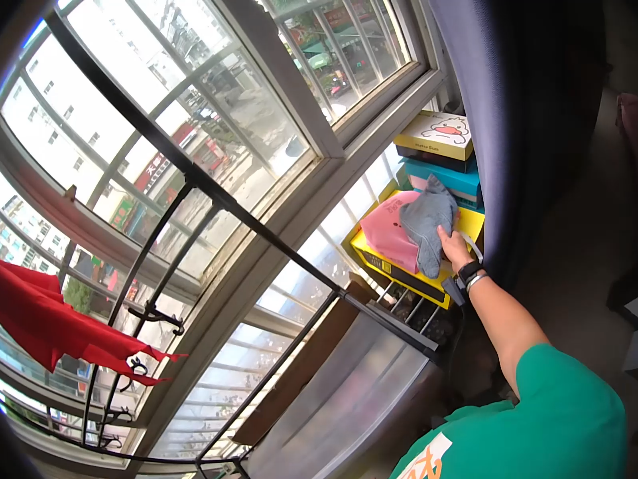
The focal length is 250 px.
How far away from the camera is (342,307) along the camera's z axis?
681 mm

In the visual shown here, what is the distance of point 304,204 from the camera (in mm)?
532

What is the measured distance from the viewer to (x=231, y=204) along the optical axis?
11.27 inches

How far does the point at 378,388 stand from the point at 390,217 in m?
0.473

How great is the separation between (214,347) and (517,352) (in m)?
0.613

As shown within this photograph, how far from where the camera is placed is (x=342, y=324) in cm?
66.8

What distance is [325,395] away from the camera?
584mm

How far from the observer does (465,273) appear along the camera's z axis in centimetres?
40.7

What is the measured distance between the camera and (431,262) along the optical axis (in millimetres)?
510

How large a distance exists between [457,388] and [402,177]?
81.3 centimetres

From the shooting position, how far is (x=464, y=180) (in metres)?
0.562

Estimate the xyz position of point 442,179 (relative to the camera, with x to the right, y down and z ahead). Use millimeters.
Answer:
(346, -174, 618)

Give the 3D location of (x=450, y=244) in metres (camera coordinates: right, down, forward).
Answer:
(0.279, 0.010, 0.469)

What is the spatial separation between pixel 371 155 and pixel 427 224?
0.738 feet

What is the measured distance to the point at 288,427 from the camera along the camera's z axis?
573 millimetres

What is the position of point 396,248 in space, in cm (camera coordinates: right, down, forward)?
(20.0, 2.2, 61.1)
